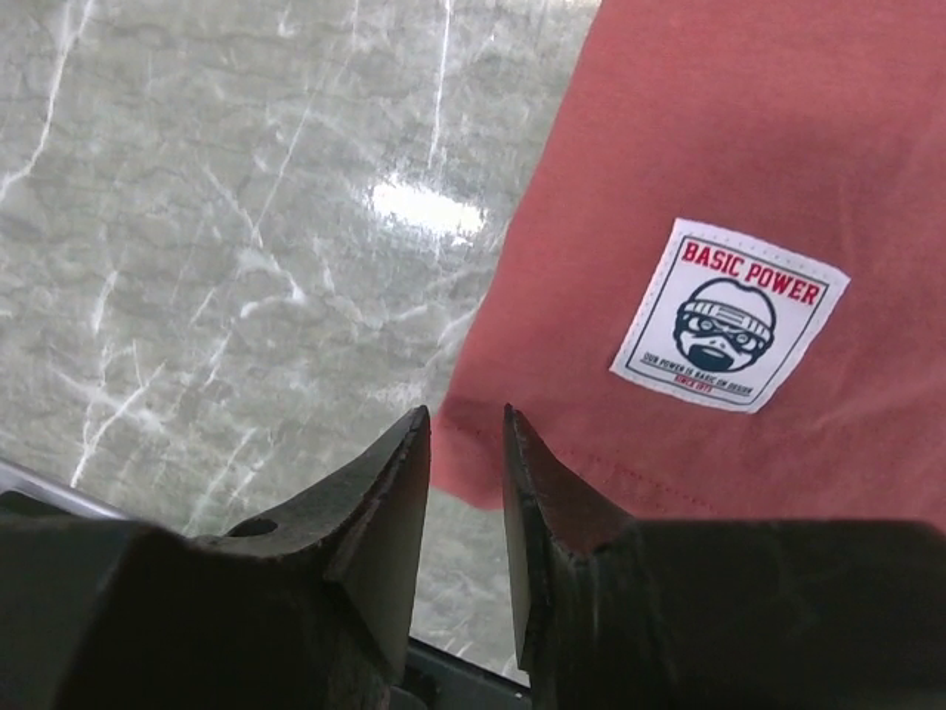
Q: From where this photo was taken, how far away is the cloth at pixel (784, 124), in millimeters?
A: 123
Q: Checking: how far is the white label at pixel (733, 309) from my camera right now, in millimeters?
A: 138
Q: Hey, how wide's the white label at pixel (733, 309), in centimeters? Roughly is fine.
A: 4
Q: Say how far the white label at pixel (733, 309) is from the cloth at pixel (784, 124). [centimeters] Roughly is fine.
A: 4
